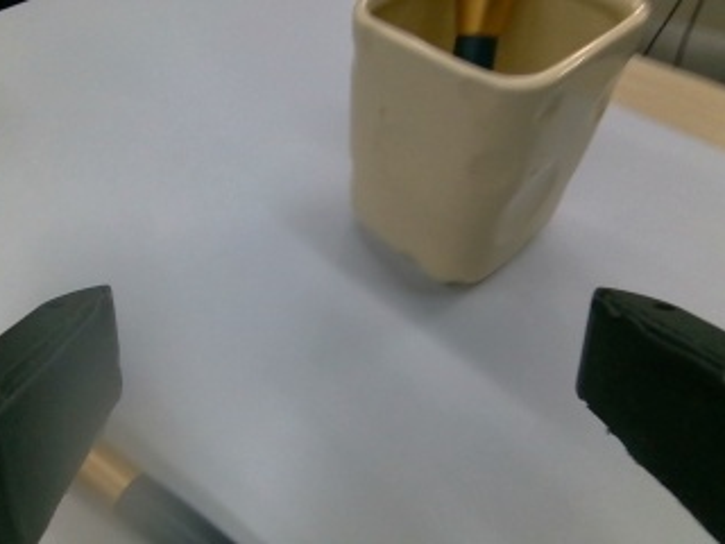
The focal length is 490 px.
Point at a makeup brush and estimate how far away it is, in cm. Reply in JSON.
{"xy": [467, 46], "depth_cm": 19.5}
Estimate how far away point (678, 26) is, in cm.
117.0
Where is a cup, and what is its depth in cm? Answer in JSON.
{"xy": [472, 134], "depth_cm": 16.1}
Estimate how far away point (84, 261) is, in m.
0.256
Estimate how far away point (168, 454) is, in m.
0.192
